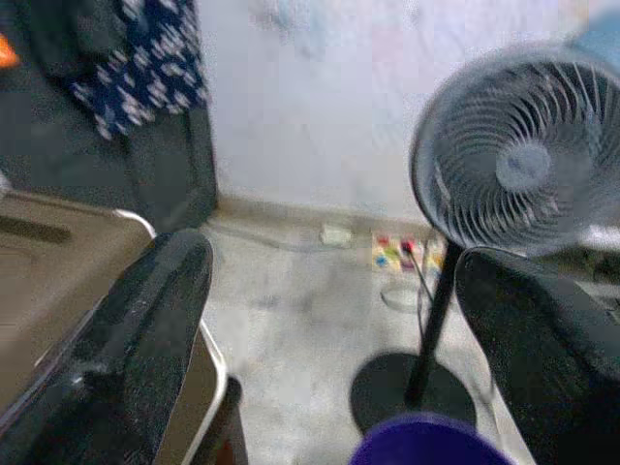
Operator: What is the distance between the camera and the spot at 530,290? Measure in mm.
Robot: 75 mm
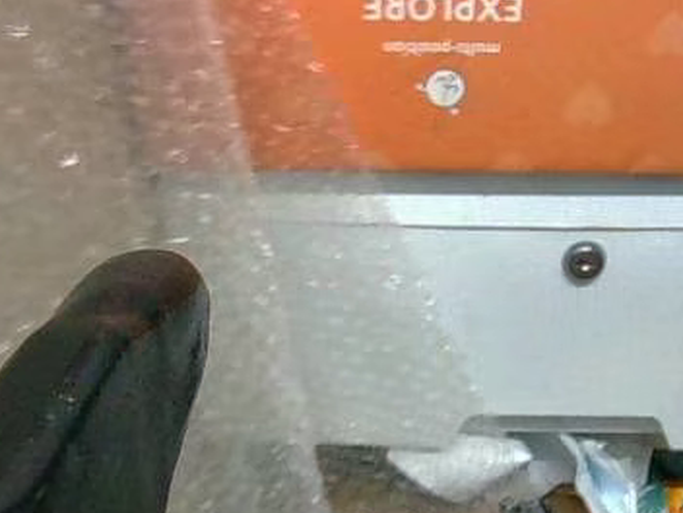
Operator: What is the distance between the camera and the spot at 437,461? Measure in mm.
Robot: 481 mm
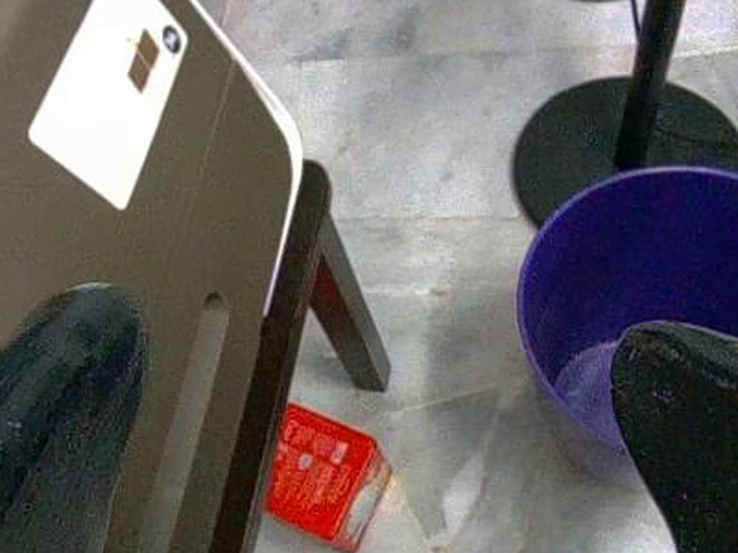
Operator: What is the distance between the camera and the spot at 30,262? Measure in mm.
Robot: 264 mm
